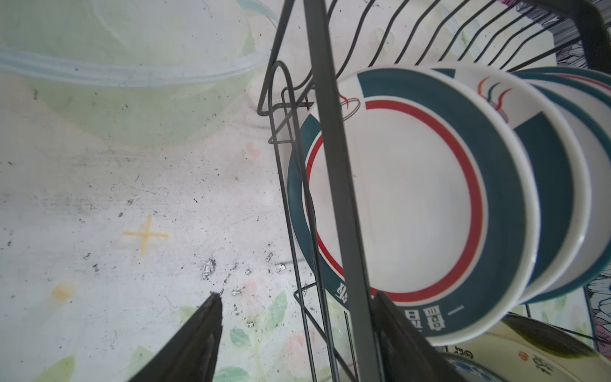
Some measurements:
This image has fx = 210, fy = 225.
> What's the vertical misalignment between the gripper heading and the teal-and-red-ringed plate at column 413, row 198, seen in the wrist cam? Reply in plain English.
Move 1.5 centimeters up.
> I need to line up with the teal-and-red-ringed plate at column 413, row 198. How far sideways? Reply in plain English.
Roughly 7.9 centimeters right.
